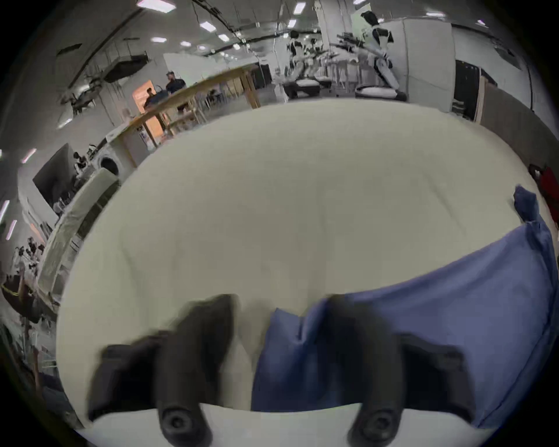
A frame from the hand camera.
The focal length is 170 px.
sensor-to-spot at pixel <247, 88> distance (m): 1.06
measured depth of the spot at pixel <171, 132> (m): 2.06
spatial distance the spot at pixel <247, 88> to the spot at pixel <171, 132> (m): 1.83
